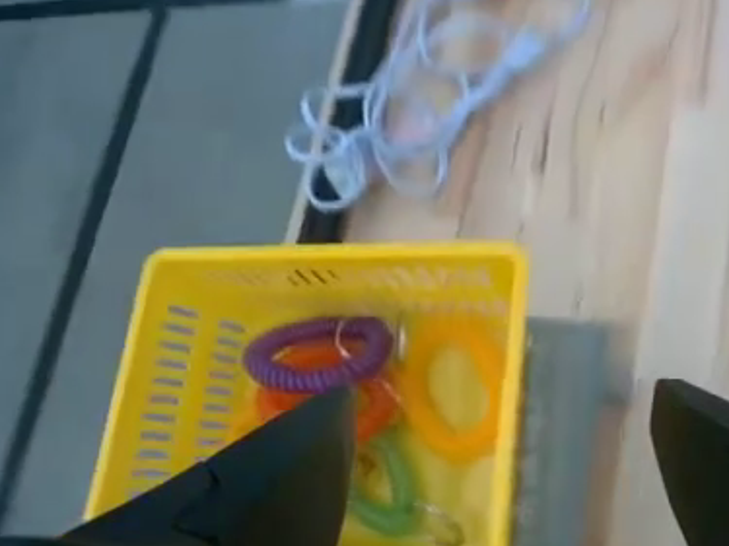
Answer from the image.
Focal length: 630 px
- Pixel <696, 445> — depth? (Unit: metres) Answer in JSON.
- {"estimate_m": 0.083}
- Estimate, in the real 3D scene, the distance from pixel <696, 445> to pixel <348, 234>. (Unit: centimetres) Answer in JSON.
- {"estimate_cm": 40.3}
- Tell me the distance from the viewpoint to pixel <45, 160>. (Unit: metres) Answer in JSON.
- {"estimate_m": 2.206}
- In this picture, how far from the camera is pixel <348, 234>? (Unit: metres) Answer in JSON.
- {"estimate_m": 0.479}
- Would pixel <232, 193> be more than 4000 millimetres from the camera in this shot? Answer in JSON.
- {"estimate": false}
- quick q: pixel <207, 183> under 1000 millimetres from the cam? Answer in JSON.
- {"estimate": false}
